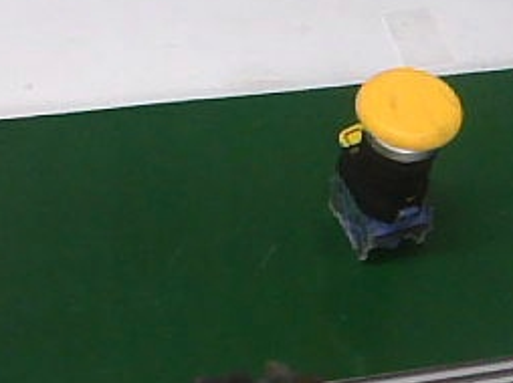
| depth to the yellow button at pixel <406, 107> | 13.5 inches |
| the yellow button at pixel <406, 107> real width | 1.5 inches |
